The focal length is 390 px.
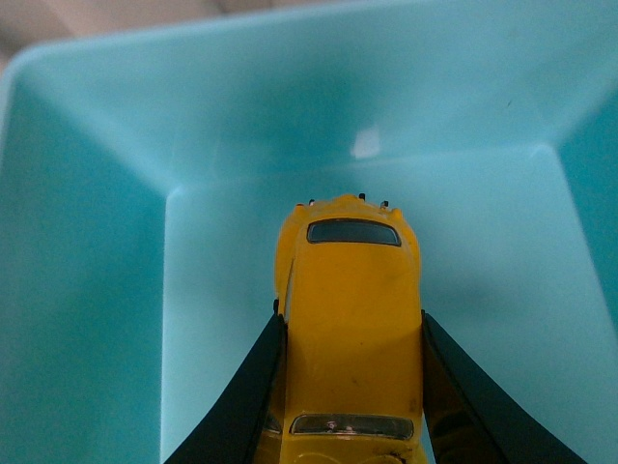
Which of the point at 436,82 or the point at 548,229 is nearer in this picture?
the point at 436,82

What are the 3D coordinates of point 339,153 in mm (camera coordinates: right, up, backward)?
(16, 44, -202)

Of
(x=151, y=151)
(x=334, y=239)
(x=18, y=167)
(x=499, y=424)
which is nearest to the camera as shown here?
(x=499, y=424)

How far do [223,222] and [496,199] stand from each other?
145 millimetres

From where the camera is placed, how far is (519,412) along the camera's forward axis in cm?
6.8

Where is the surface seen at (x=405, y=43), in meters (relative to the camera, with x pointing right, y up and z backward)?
(0.033, 0.068, -0.133)

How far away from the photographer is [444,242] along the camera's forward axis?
19.6 centimetres

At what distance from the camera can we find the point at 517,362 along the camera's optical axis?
178mm

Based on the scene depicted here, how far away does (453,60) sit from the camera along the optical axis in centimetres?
14.3

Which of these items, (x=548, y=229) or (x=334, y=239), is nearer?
(x=334, y=239)

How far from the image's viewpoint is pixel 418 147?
0.203 meters

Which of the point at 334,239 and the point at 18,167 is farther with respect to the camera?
the point at 18,167

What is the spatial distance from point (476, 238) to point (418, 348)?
0.125m

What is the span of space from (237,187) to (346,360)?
0.150m

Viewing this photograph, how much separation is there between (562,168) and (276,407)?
0.646 ft

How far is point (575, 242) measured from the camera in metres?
0.191

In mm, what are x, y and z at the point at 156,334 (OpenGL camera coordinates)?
(-76, -49, -193)

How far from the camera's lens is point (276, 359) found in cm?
8.0

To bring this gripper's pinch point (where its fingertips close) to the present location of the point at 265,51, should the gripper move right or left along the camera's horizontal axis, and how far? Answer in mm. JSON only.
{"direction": "left", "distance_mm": 24}

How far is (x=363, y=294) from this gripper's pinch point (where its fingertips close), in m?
0.015

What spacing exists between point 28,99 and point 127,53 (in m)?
0.038

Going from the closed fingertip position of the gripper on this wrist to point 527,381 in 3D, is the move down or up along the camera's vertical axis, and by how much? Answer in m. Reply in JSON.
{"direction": "down", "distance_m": 0.044}

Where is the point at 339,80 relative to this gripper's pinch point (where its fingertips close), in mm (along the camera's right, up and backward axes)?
(3, 82, -46)

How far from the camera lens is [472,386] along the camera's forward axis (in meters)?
0.073

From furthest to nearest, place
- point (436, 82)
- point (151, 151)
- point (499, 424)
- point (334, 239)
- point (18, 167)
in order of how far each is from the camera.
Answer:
point (151, 151)
point (436, 82)
point (18, 167)
point (334, 239)
point (499, 424)

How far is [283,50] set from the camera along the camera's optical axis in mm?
131

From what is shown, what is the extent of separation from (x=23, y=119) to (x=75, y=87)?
0.021 m
